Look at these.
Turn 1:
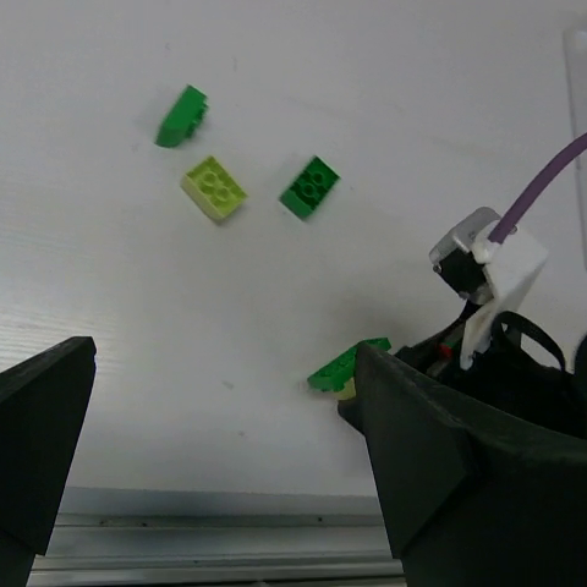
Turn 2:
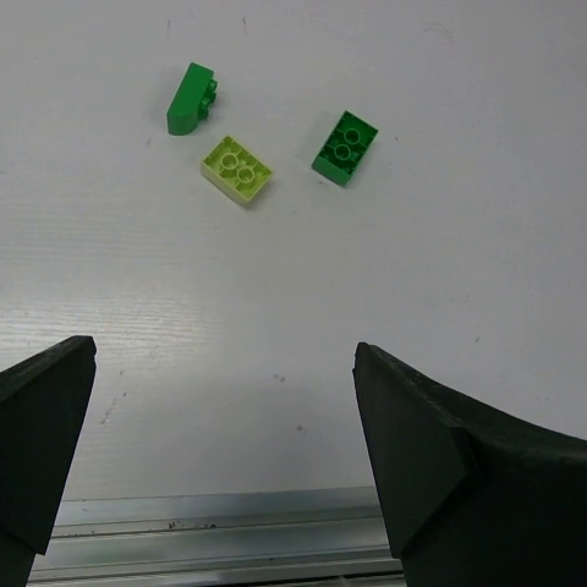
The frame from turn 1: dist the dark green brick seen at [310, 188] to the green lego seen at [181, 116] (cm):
12.5
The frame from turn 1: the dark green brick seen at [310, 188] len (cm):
5.4
